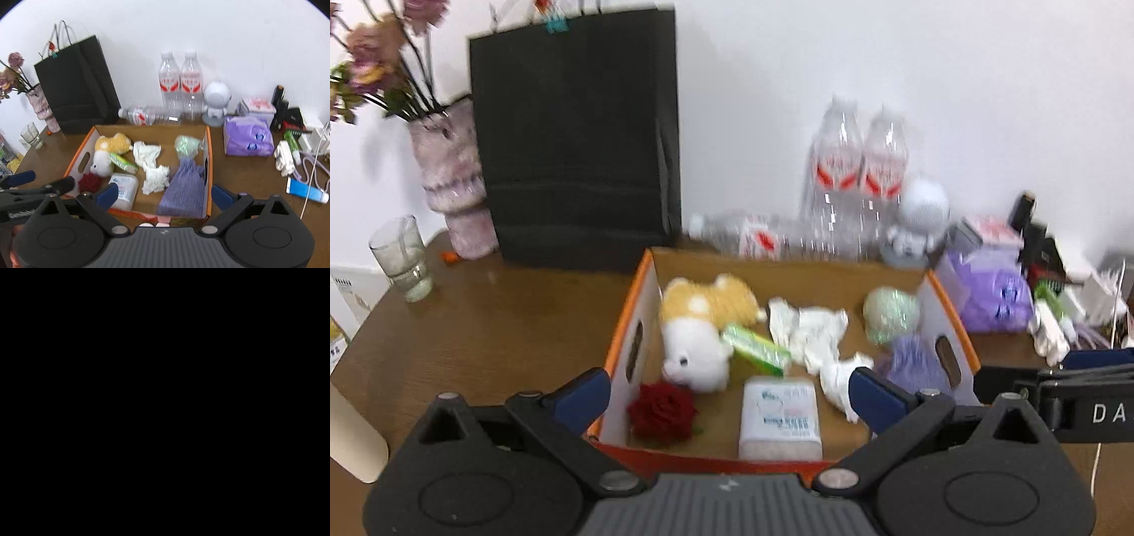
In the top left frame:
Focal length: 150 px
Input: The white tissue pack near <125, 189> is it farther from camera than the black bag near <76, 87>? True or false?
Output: false
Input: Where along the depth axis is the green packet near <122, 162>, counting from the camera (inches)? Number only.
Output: 13.5
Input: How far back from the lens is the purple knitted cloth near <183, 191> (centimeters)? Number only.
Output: 29.1
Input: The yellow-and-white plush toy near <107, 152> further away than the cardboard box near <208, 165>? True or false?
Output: true
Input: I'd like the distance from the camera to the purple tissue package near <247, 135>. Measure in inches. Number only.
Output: 13.3
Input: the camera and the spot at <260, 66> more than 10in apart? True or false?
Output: true
